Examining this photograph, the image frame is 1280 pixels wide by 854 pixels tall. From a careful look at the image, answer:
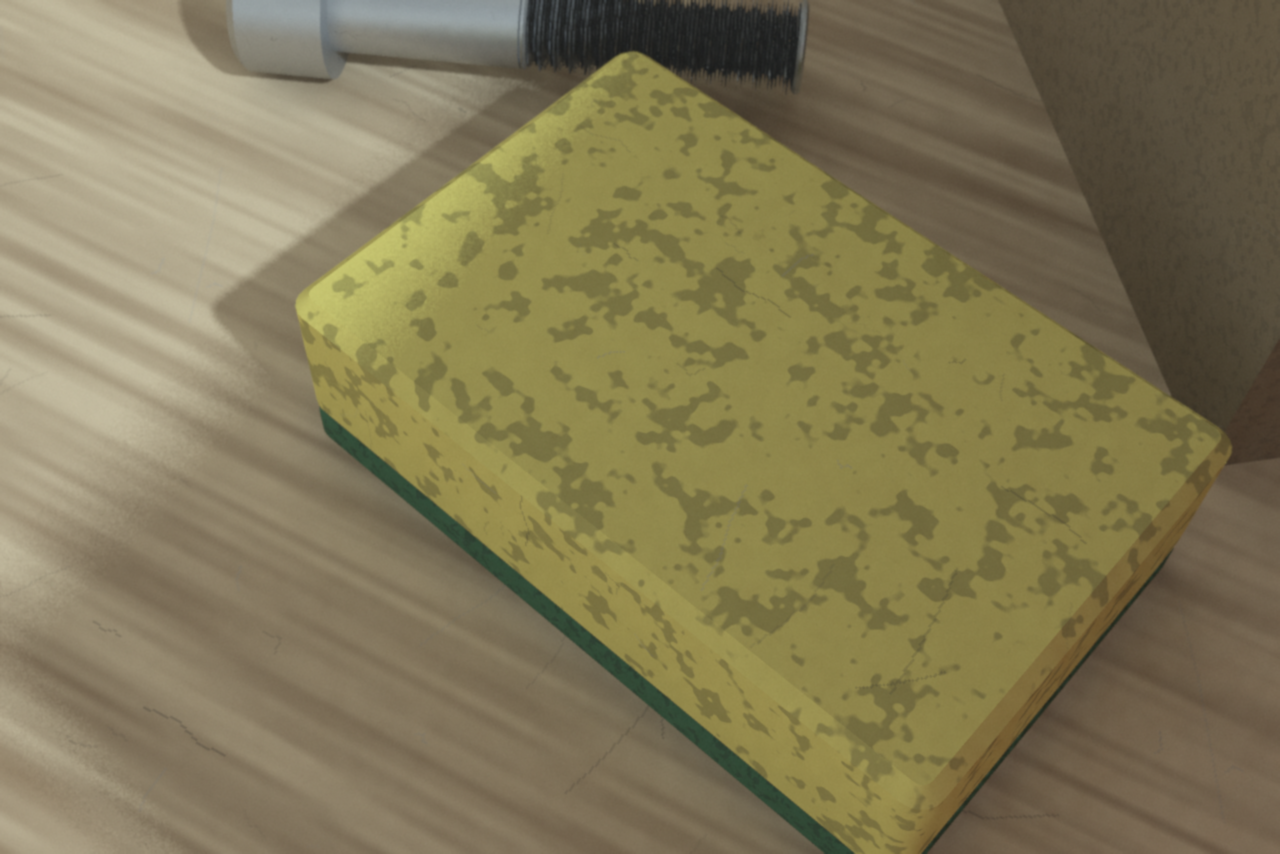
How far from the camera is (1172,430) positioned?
0.671 ft

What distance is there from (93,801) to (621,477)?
7.9 centimetres

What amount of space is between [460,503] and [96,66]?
0.389 ft

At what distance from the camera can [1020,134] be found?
27.6cm

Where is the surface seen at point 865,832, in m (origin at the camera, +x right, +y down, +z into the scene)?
(0.026, 0.047, 0.190)

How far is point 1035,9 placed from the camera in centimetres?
27.9

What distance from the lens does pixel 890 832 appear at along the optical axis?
185mm

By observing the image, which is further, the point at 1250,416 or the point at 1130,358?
the point at 1130,358

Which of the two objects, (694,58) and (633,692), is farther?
(694,58)

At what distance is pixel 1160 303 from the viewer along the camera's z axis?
0.807 feet

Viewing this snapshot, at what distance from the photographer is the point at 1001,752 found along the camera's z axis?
0.201m

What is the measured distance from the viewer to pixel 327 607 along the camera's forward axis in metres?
0.221

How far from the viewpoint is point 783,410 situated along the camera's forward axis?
204 mm

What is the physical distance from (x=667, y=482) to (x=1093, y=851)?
0.072m

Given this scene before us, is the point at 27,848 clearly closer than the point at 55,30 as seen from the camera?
Yes

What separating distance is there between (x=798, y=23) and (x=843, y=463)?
0.308 ft

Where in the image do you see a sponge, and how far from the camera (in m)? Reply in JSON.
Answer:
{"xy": [757, 449], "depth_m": 0.201}

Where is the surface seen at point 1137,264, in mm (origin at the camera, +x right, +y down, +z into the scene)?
(77, -25, 252)
